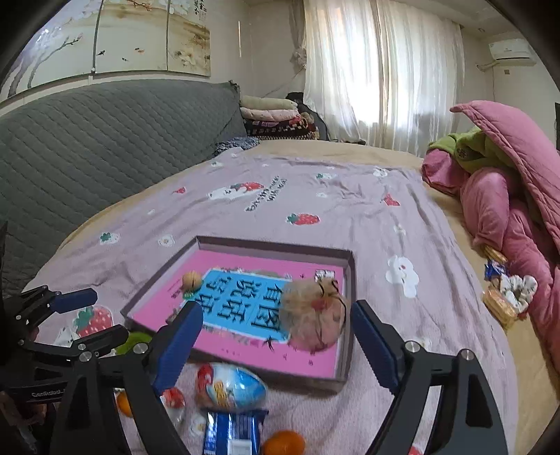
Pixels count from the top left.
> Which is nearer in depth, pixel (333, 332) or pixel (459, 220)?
Should be pixel (333, 332).
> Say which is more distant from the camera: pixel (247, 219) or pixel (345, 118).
Pixel (345, 118).
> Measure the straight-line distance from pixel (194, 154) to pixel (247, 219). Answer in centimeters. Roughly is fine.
It comes to 91 cm.
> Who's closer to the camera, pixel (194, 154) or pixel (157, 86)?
Closer: pixel (157, 86)
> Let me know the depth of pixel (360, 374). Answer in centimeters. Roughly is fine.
Looks like 19 cm.
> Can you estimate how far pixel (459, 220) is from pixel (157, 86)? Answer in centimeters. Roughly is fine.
I'd say 146 cm.
